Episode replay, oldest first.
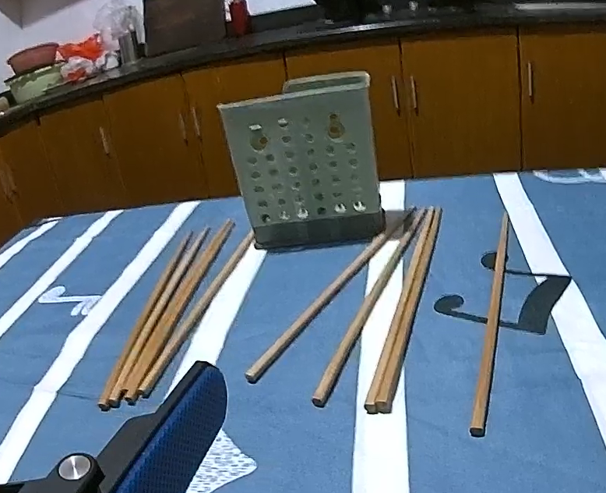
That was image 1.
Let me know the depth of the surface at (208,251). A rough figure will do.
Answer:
The depth is 492mm.
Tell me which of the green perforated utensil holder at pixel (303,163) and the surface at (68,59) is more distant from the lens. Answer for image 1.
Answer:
I'd go with the surface at (68,59).
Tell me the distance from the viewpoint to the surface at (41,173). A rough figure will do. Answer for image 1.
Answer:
Its depth is about 1878mm.
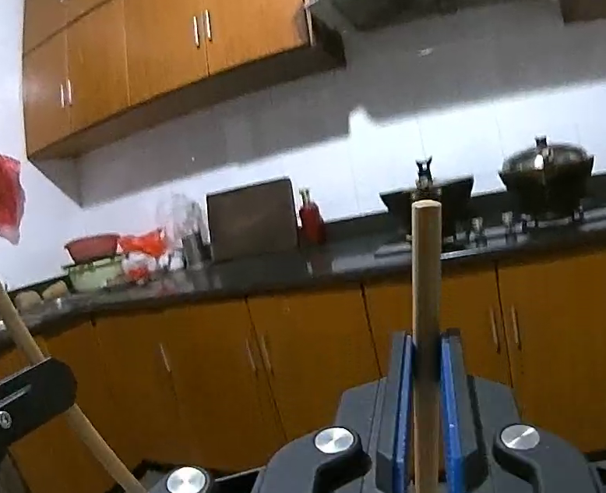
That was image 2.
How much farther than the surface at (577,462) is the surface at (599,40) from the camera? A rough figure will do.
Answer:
It's 1411mm deeper.
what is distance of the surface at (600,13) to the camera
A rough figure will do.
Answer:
Its depth is about 1392mm.
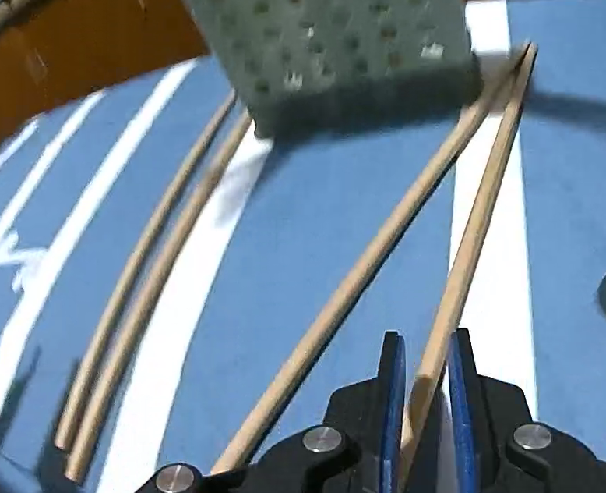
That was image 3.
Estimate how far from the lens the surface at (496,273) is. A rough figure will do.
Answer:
Estimated at 160mm.
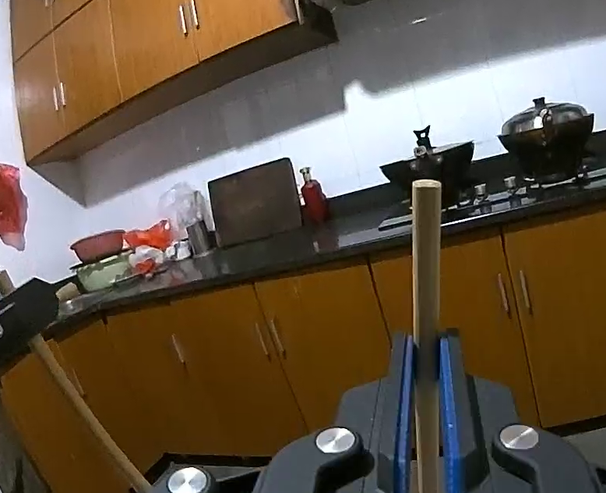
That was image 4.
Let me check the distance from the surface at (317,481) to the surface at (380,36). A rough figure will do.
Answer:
~1925mm
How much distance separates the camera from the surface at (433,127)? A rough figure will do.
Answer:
That's 1760mm.
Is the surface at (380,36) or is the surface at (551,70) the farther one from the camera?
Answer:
The surface at (380,36) is deeper.
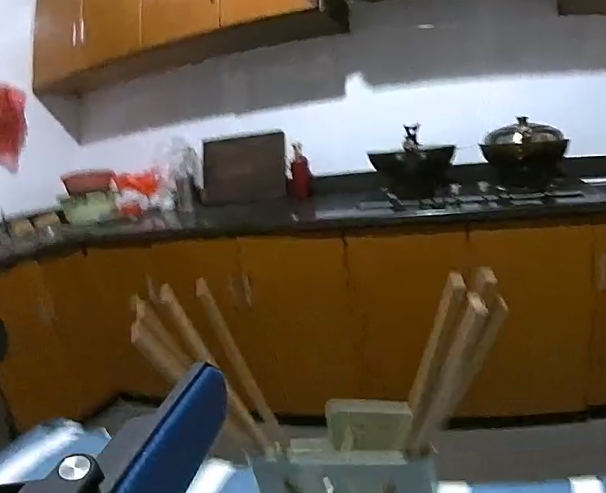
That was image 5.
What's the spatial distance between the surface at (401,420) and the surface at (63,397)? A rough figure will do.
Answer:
Around 1830mm, point to point.
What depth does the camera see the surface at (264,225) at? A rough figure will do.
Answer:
It's about 1605mm away.
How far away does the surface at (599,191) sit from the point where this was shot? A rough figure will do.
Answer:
Maybe 1365mm.
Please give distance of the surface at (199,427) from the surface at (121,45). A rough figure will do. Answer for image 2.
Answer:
Around 1571mm, point to point.
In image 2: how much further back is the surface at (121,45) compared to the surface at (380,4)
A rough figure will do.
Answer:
It's 317mm farther away.
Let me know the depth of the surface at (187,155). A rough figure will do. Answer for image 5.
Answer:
2275mm or so.
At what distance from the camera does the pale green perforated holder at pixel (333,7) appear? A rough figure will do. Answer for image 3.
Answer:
Roughly 203mm.
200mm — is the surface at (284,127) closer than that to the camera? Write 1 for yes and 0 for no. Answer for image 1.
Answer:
0
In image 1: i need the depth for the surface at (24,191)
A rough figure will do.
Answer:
Approximately 1781mm.
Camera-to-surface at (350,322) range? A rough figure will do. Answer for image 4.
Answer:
1435mm or so.
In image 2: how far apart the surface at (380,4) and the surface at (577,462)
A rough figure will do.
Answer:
1744mm or so.
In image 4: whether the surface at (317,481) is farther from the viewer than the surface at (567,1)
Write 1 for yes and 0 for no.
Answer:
0
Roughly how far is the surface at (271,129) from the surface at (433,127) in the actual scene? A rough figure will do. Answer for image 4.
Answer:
They're about 697mm apart.
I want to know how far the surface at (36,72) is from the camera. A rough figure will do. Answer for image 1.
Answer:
Somewhere near 2062mm.
